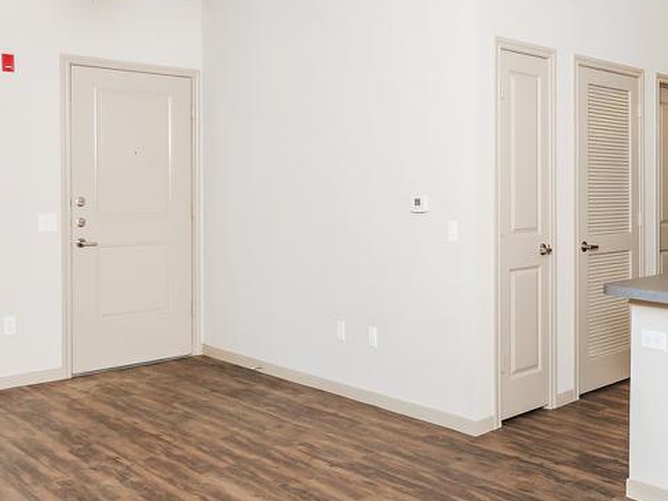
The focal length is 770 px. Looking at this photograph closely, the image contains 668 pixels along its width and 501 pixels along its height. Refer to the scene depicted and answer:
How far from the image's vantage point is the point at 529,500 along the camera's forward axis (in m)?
3.41

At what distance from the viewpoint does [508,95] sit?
4414mm

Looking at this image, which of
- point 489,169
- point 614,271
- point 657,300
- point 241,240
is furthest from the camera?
point 241,240

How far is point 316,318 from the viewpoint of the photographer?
549 cm

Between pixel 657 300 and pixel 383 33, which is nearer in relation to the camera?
pixel 657 300

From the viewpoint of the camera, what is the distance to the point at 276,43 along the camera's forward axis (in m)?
5.73

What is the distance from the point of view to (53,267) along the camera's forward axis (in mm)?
5944

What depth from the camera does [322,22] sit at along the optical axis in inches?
209

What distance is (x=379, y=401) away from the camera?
16.3 ft

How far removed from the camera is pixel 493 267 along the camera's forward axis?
14.3 feet

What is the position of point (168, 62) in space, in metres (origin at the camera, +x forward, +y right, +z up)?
(6.39, -1.28, 1.51)

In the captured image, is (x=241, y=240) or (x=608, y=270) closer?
(x=608, y=270)

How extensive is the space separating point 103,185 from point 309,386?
86.7 inches

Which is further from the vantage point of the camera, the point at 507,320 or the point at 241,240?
the point at 241,240

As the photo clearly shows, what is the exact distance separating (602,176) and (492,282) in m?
1.30

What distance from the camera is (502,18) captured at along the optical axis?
4347 millimetres

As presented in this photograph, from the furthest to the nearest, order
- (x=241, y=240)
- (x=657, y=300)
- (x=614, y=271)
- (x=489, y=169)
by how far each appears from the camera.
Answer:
(x=241, y=240) > (x=614, y=271) > (x=489, y=169) > (x=657, y=300)

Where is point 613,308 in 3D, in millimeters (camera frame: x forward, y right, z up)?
(5160, 1968, -411)

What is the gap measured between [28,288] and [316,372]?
2129 millimetres

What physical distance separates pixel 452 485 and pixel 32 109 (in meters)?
4.03

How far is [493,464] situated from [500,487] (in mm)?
309

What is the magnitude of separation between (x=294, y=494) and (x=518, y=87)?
2595 millimetres

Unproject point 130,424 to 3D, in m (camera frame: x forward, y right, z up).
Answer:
(4.88, -1.17, -1.03)
